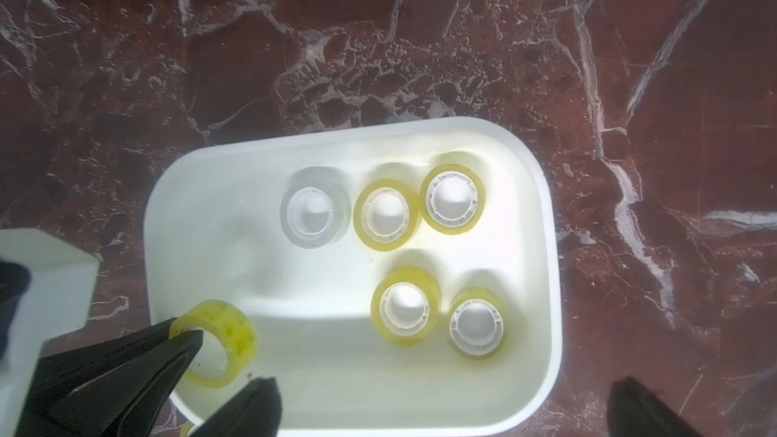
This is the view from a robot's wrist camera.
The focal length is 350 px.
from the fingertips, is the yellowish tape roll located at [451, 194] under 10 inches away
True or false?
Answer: true
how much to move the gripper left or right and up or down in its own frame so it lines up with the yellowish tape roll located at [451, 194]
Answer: 0.2 inches right, 0.8 inches down
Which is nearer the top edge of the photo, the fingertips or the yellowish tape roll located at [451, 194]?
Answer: the yellowish tape roll located at [451, 194]
